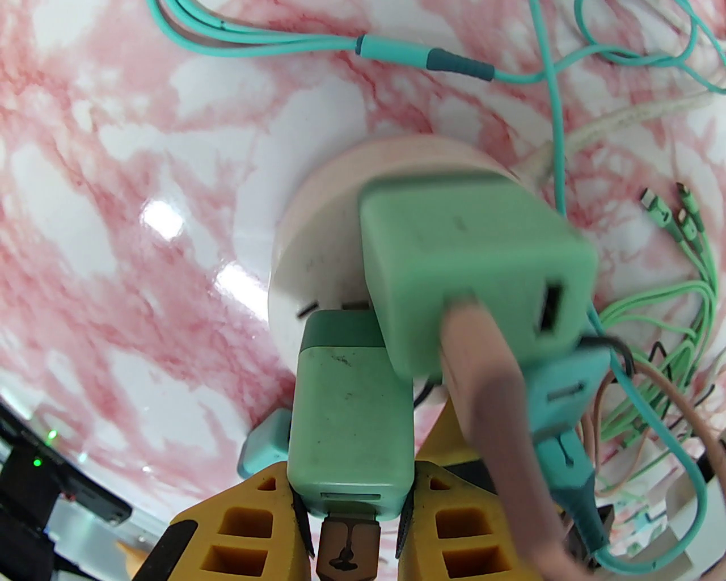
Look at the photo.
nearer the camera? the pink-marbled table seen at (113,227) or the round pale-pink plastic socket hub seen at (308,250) The round pale-pink plastic socket hub
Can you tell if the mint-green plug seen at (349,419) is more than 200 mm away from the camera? No
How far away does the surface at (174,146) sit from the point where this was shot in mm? 123 mm
